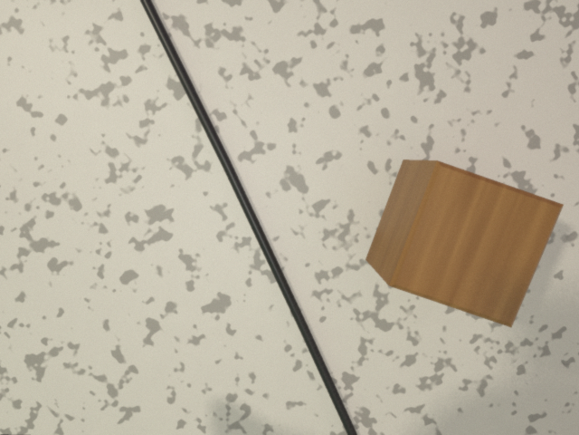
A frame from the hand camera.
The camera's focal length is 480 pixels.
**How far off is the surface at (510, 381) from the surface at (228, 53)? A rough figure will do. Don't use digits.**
sixteen centimetres

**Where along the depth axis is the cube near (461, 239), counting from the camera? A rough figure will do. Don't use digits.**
fourteen centimetres

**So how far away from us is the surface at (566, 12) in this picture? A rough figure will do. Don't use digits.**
seventeen centimetres

